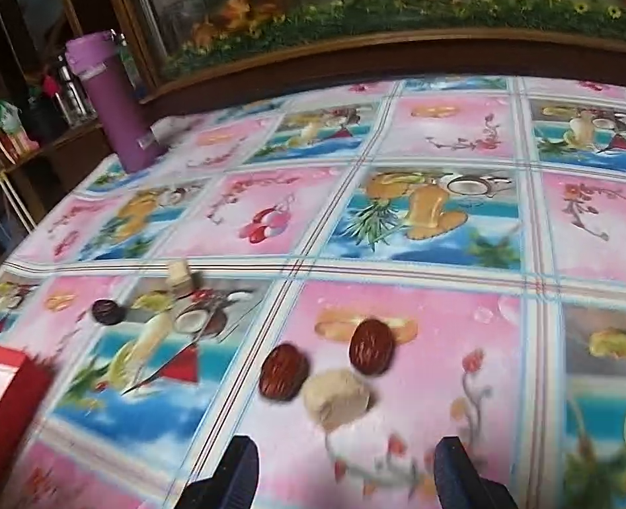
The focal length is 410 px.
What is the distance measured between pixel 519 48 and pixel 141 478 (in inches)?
48.11

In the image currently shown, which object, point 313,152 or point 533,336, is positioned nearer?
point 533,336

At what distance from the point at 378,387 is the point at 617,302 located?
138 mm

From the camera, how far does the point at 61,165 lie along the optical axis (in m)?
1.52

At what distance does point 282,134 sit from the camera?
0.47 m

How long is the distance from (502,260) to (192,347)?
18.8 cm

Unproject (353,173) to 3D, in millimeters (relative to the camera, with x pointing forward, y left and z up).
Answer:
(343, -33, 70)

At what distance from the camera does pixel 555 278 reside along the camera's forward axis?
197mm

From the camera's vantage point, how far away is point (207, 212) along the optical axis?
0.36 meters

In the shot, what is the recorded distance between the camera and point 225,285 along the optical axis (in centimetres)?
26.2

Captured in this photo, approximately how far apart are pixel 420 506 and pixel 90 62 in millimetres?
585

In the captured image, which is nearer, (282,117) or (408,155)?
(408,155)

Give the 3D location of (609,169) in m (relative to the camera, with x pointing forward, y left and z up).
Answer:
(0.274, -0.243, 0.086)

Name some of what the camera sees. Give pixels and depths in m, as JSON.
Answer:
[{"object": "fruit-print cloth", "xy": [416, 222], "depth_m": 0.265}, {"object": "pale nut", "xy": [178, 275], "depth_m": 0.257}, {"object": "dark date", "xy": [107, 311], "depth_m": 0.263}]

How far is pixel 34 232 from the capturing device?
1.549 ft

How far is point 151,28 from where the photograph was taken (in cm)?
127.9

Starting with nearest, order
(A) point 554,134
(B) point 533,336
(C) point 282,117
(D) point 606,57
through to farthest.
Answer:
(B) point 533,336 → (A) point 554,134 → (C) point 282,117 → (D) point 606,57

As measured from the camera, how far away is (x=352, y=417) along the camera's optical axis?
0.543ft
